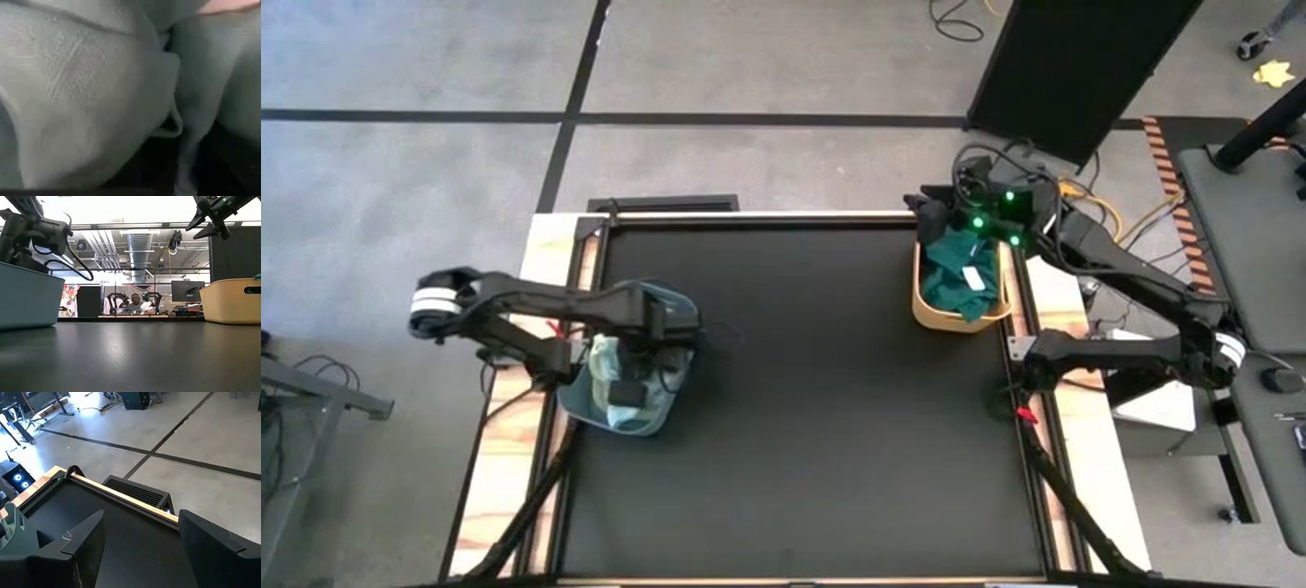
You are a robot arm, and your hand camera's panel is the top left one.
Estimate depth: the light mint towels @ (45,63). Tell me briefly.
The light mint towels @ (45,63) sit 7.8 centimetres from the camera.
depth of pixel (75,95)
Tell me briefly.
From the lens, pixel (75,95) is about 7.8 centimetres away.
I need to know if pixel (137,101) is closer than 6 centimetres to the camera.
no
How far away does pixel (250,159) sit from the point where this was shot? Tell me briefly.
Measured from the camera, pixel (250,159) is 7.0 centimetres away.
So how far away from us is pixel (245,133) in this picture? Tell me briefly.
From the lens, pixel (245,133) is about 9.5 centimetres away.
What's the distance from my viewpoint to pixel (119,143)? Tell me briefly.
The depth at pixel (119,143) is 8.1 centimetres.
